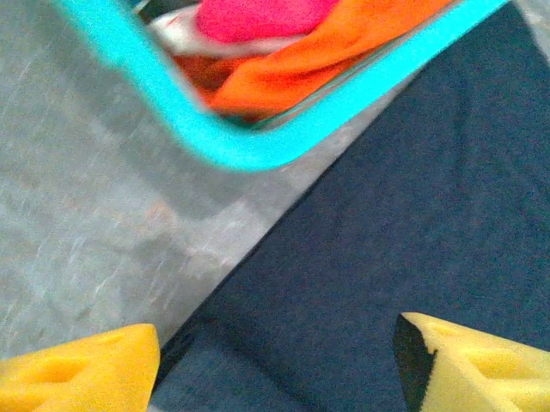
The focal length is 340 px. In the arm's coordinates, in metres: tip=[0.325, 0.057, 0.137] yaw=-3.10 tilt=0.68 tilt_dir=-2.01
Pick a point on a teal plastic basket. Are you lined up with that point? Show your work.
Teal plastic basket: at (107, 23)
Where the gripper would land if it went straight down: (207, 289)
Offset right in the picture ~ -0.052 m
Offset up in the picture ~ 0.103 m
Picture right, in the arm's axes = (cos(yaw), sin(yaw)) = (cos(-3.10), sin(-3.10)) = (-0.999, -0.042)
Picture up, in the arm's axes = (-sin(yaw), cos(yaw)) = (0.042, -0.999)
Move = offset right * picture right + offset up * picture up = -0.052 * (-0.999, -0.042) + 0.103 * (0.042, -0.999) = (0.056, -0.101) m
New position = tip + move = (0.325, 0.057) + (0.056, -0.101) = (0.381, -0.044) m
Distance to move = sqrt(0.056**2 + (-0.101)**2) = 0.115 m
Lined up (within 0.02 m)? 0.115 >= 0.02, so no
